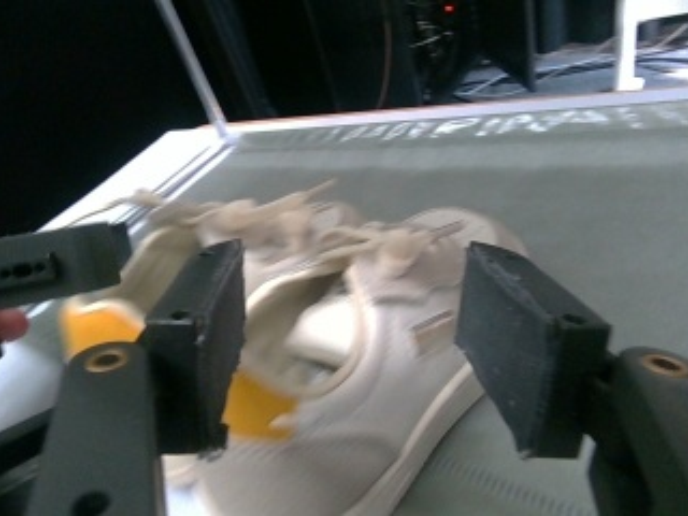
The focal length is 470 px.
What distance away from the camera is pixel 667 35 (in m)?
1.605

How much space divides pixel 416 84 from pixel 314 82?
0.323 metres

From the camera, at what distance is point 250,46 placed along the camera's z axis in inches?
57.23

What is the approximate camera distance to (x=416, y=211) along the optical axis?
27.0cm

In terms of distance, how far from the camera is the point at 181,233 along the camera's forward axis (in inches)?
6.87

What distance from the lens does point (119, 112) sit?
967 mm

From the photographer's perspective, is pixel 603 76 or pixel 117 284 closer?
pixel 117 284

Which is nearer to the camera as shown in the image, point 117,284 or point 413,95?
point 117,284

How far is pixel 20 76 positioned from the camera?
780mm

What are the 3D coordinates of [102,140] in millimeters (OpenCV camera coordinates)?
(-508, -246, 940)

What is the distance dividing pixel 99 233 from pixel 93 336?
0.044m

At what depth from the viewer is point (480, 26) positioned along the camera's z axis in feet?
5.621

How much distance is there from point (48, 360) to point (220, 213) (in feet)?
0.571

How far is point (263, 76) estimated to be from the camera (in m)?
1.504

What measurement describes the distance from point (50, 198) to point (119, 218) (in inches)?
23.69

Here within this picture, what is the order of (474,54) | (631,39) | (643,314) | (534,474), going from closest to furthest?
(534,474) → (643,314) → (631,39) → (474,54)

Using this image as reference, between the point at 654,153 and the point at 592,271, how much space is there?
0.093 meters

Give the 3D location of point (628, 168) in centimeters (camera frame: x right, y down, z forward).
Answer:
(14.2, -4.5, 24.4)

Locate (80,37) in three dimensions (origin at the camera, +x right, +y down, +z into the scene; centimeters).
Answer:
(-51.0, -42.8, 86.1)

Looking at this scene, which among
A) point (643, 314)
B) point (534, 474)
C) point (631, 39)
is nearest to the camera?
point (534, 474)

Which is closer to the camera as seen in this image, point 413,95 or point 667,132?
point 667,132

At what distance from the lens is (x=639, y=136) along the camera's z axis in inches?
10.30

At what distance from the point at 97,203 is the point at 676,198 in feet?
1.481
